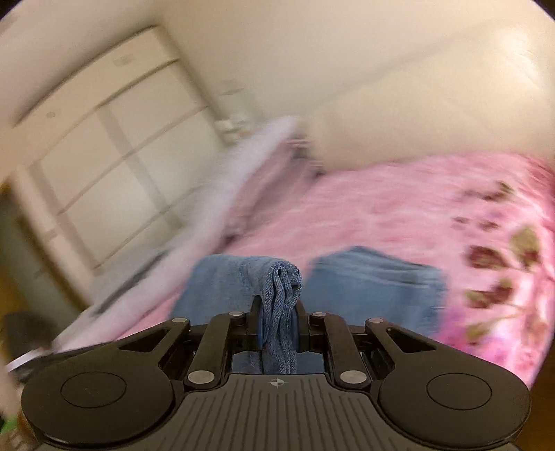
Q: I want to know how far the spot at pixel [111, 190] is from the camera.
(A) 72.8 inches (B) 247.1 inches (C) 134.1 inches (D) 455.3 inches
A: (A)
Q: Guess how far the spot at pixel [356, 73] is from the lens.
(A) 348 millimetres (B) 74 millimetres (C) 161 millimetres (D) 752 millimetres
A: (D)
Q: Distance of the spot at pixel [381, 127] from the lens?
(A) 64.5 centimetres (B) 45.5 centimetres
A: (A)
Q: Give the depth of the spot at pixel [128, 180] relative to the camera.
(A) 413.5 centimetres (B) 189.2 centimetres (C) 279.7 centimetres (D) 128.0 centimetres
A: (B)
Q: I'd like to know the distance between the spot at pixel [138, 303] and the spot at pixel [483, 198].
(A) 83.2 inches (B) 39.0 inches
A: (B)
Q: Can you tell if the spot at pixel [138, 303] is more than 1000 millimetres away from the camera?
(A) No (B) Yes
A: (A)
